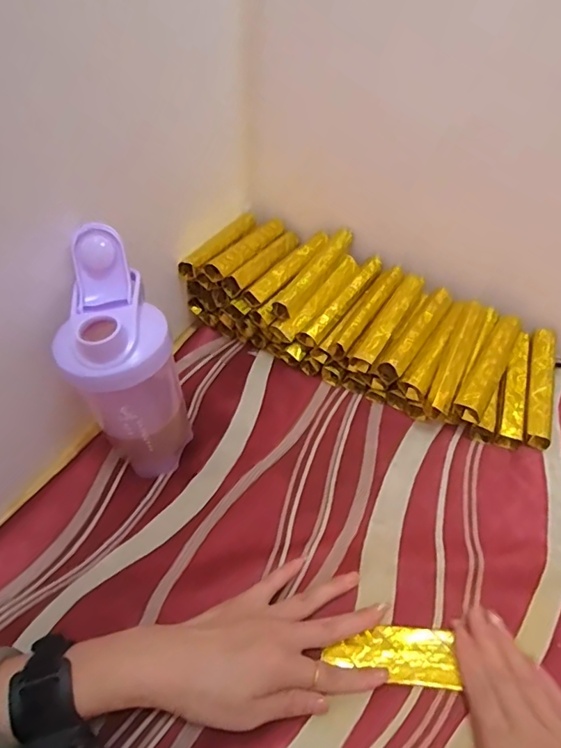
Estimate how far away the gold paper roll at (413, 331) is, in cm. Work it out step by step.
Edges: (446, 289), (382, 381)
True span ~ 11.4 cm
Span in pixels = sqrt((446 - 382)**2 + (381 - 289)**2) = 112 px
Focal length ~ 500 px
Distance from the camera = focal length * true span / span in pixels = 500 * 11.4 / 112 = 50.9 cm
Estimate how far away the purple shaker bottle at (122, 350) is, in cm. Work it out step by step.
Edges: (72, 239), (187, 445)
True span ~ 19.9 cm
Span in pixels = sqrt((187 - 72)**2 + (445 - 239)**2) = 236 px
Distance from the camera = focal length * true span / span in pixels = 500 * 19.9 / 236 = 42.2 cm
